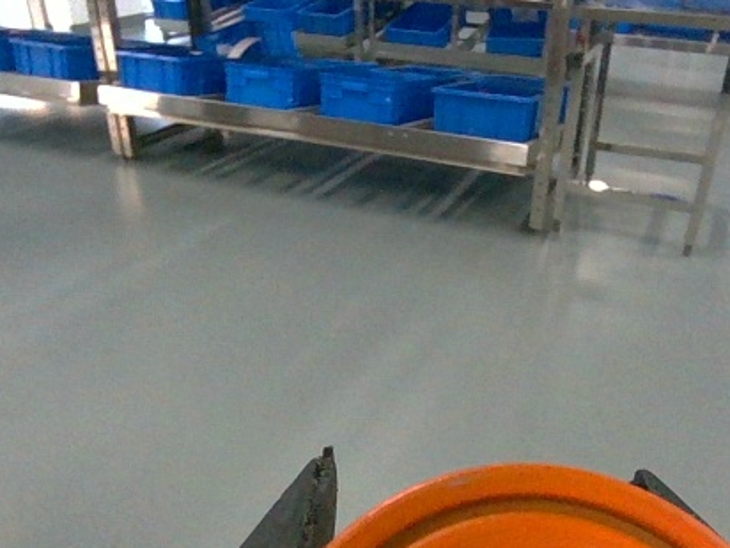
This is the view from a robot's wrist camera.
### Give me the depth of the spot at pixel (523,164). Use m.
2.40 metres

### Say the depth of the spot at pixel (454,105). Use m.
2.46 metres

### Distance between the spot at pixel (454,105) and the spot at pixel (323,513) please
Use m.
2.47 metres

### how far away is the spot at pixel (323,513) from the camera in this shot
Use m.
0.08 metres

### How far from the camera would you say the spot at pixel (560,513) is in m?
0.07 metres

